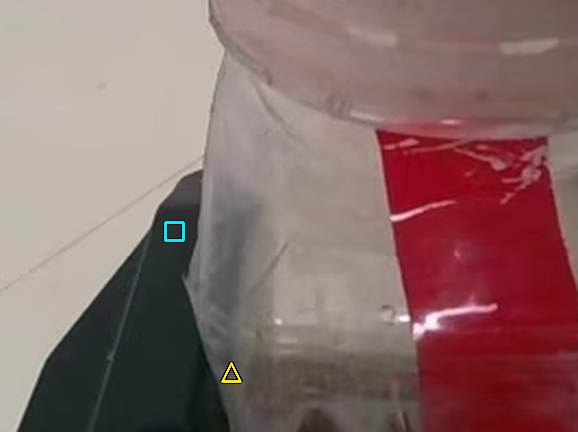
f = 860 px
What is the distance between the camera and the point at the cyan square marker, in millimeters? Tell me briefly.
Somewhere near 76 millimeters.
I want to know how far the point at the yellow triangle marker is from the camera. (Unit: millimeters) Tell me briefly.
I'd estimate 64 millimeters.
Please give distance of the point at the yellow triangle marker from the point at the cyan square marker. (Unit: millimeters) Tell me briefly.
approx 17 millimeters
